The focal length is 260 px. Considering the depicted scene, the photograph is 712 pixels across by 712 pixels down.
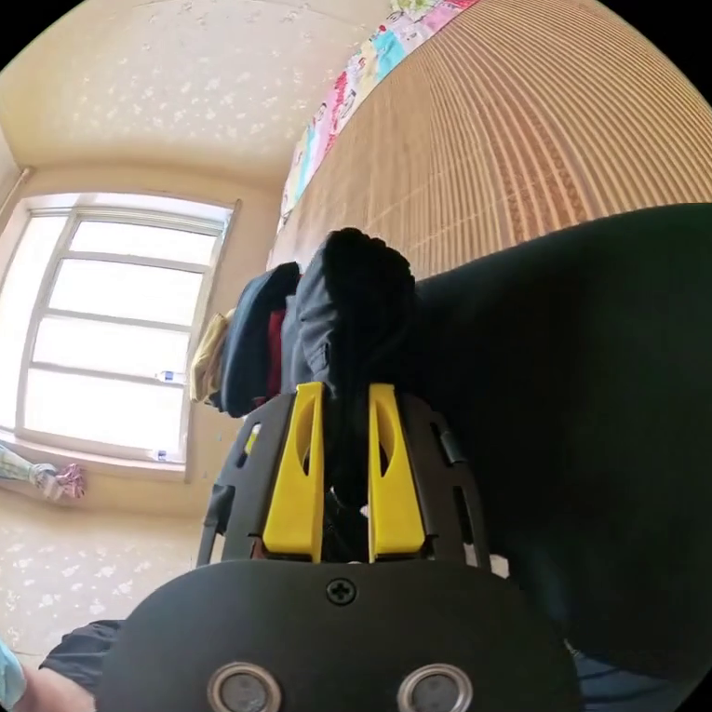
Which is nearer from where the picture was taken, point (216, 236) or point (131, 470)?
point (131, 470)

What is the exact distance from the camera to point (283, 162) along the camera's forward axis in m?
1.657

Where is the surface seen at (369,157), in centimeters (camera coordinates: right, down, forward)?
(3.6, -43.5, 48.7)

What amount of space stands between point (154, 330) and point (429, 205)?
6.812ft

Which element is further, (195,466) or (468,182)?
(195,466)

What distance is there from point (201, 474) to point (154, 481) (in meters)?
0.350

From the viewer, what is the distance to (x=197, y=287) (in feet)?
5.984

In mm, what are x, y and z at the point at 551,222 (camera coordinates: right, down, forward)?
(160, -114, 168)

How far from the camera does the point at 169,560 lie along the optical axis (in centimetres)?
90.7

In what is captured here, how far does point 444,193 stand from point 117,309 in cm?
228.5

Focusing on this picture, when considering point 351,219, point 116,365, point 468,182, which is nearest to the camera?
point 468,182

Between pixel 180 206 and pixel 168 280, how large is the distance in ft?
2.042

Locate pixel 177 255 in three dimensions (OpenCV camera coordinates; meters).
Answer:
(-1.438, -0.870, 1.770)

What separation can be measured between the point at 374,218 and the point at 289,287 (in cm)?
30.1

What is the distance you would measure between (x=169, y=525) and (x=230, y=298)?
1.663m

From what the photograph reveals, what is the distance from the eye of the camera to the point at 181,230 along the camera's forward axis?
178.6 centimetres

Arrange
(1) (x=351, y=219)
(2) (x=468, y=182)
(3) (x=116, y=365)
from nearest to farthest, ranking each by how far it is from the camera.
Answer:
1. (2) (x=468, y=182)
2. (1) (x=351, y=219)
3. (3) (x=116, y=365)

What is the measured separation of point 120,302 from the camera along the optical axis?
1.508 metres

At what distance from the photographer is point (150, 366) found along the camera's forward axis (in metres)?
1.574

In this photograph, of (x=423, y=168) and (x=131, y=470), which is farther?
(x=131, y=470)

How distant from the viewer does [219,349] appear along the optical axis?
0.805m

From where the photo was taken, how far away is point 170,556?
3.114 ft

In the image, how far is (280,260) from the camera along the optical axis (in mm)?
1086
